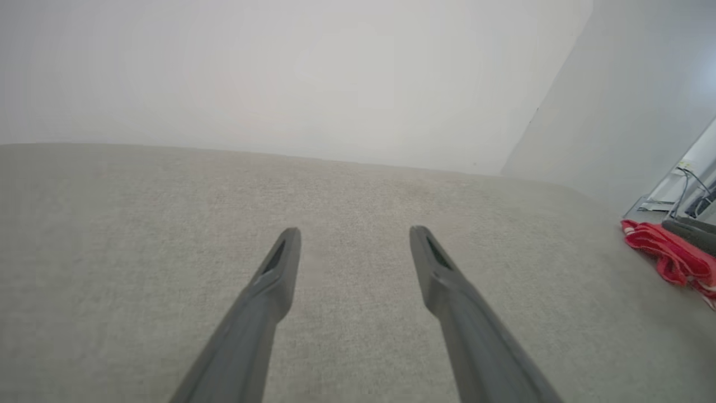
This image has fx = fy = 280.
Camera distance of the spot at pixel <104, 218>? Close to 23.1 cm.
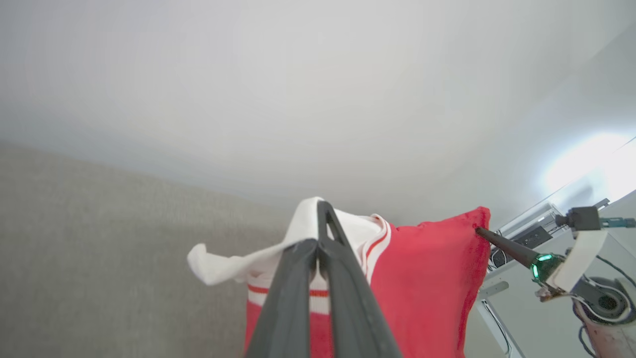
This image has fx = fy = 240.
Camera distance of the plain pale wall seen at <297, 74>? Close to 38.7 cm.
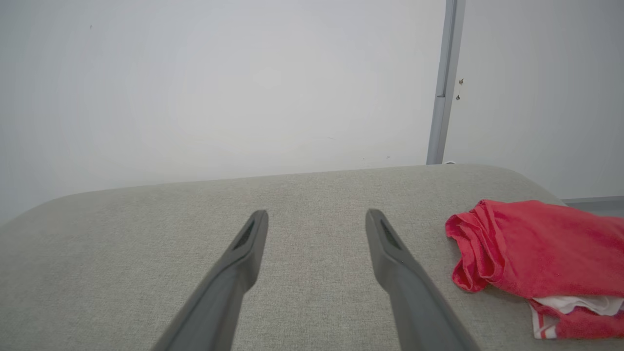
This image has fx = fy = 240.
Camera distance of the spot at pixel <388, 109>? Close to 59.4 cm.
